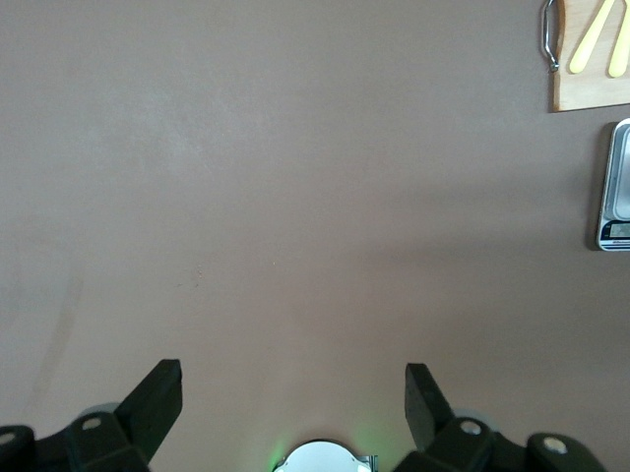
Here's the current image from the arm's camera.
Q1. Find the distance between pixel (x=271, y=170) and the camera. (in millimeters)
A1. 606

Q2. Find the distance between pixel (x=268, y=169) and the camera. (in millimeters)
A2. 606

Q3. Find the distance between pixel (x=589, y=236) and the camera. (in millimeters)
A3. 624

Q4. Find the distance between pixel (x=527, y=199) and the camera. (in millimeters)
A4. 611

